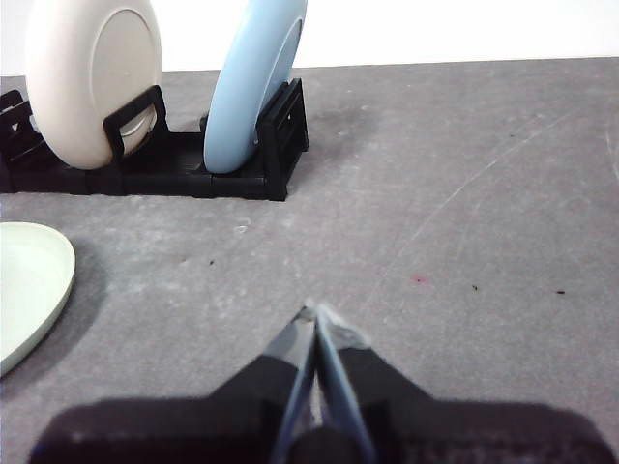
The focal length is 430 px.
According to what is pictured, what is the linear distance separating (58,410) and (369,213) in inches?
10.17

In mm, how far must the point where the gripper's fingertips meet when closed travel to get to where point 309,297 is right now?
167

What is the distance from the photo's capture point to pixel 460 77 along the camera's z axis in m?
0.64

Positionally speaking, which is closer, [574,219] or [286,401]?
[286,401]

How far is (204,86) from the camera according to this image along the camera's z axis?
0.70 metres

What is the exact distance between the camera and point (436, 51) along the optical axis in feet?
2.29

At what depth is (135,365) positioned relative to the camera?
0.27m

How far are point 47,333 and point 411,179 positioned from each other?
31.9cm

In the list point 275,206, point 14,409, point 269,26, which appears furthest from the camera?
point 275,206

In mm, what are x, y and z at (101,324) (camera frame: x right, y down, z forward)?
(-146, 64, 297)

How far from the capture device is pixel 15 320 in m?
0.30

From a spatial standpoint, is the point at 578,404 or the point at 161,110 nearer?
the point at 578,404

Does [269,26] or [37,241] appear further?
[37,241]

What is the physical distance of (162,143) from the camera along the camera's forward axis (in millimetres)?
500

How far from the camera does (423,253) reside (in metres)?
0.33

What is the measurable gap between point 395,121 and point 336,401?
476 mm

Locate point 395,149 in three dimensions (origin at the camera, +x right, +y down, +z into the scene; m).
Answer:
(0.084, -0.088, 0.471)

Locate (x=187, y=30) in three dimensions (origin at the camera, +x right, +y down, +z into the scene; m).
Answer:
(-0.223, -0.343, 0.750)

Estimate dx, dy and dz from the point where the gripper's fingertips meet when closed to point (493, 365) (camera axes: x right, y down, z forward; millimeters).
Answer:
(98, 49, 110)

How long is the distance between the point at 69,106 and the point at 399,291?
0.30 metres

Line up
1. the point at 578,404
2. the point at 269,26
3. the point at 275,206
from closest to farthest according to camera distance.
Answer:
1. the point at 578,404
2. the point at 269,26
3. the point at 275,206

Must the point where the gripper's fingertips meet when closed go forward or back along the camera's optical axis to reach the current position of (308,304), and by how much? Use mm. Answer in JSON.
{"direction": "forward", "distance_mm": 160}

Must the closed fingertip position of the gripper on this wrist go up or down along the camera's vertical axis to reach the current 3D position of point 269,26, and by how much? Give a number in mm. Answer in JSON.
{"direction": "up", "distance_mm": 174}

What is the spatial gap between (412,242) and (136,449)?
11.87 inches

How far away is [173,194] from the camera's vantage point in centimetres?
43.0

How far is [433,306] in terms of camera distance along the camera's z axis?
28.3 centimetres

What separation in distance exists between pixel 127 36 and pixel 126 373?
0.31 metres
